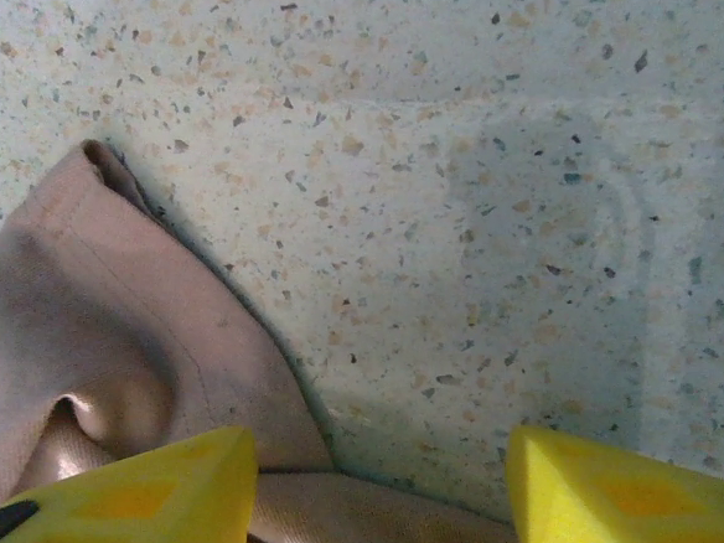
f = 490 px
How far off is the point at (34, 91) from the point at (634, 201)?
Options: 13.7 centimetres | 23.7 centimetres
13.7 centimetres
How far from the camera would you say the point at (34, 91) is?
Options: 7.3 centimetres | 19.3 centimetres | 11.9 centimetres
11.9 centimetres
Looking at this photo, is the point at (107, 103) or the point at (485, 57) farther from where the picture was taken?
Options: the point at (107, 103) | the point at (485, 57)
the point at (107, 103)
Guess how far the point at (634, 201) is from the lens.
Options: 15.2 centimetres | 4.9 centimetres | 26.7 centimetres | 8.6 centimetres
8.6 centimetres
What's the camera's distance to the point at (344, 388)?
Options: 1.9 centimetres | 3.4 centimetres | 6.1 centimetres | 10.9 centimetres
10.9 centimetres
